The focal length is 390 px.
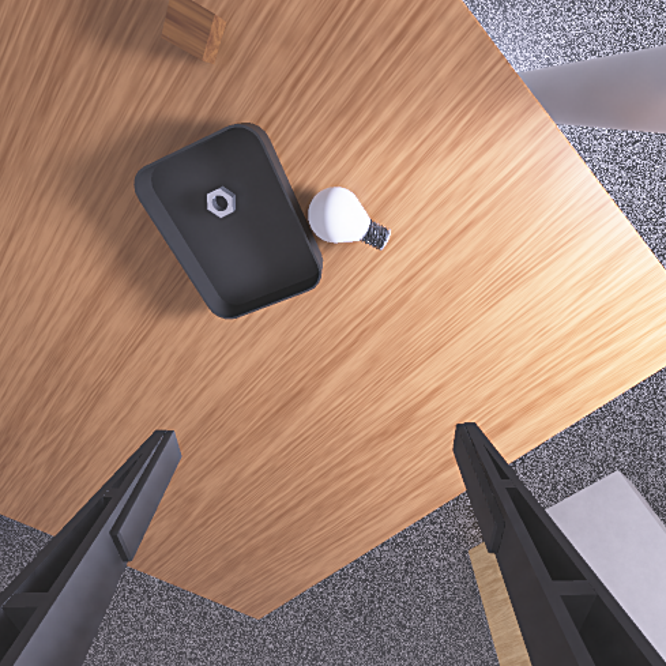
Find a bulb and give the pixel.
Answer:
[343, 219]

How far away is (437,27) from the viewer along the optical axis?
333mm

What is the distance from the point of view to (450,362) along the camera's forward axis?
51.4 centimetres

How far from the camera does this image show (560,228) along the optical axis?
41.9 cm

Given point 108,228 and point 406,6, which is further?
point 108,228

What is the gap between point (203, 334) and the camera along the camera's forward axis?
50.2 cm

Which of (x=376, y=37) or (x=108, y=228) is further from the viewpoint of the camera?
(x=108, y=228)

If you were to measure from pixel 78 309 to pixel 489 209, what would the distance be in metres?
0.50

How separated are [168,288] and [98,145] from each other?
0.16 metres

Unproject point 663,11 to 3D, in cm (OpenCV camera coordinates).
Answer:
(91.1, -88.5, 102.4)

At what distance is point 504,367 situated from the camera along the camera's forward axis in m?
0.52

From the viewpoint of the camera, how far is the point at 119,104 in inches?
14.64

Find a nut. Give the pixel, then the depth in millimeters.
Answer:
[215, 206], 408 millimeters

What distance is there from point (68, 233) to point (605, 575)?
7.662 ft

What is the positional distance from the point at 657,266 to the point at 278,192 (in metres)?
0.44

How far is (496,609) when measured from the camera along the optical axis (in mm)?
2008

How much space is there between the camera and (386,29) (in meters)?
0.34

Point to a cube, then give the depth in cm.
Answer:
[192,27], 31.2 cm

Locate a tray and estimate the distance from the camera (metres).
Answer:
(243, 240), 0.434 metres

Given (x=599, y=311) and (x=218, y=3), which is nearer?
(x=218, y=3)

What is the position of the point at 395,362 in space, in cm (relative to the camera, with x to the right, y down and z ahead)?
(8.4, 3.9, 51.7)
